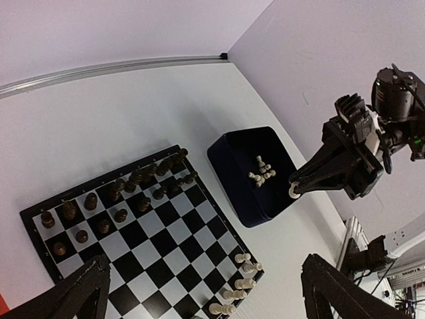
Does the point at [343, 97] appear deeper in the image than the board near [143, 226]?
No
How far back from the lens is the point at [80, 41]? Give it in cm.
Close to 33.9 centimetres.
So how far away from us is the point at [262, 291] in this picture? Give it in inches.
I'd say 14.1 inches.
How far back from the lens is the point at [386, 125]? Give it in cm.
About 24.2 centimetres.
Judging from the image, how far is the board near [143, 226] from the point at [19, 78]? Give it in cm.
It comes to 34.8 centimetres.
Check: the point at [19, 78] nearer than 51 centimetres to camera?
Yes
